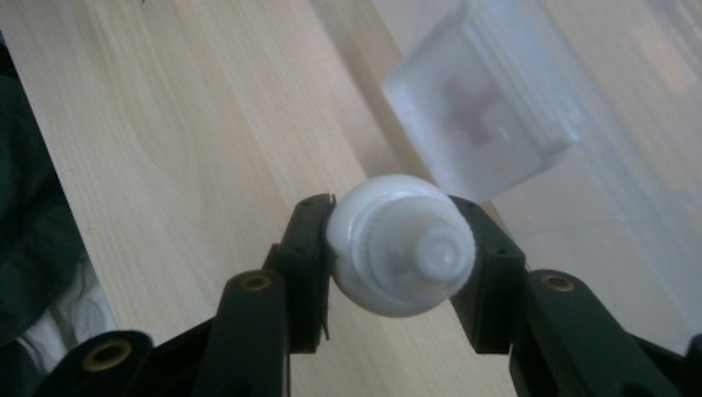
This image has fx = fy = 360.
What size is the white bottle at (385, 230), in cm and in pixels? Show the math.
Real span ≈ 3.3 cm
Endpoints: (355, 187), (437, 304)
Apparent span = √((437 - 355)² + (304 - 187)²) = 143 px
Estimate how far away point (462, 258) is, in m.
0.067
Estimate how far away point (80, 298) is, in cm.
27.7
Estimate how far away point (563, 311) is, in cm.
6.1
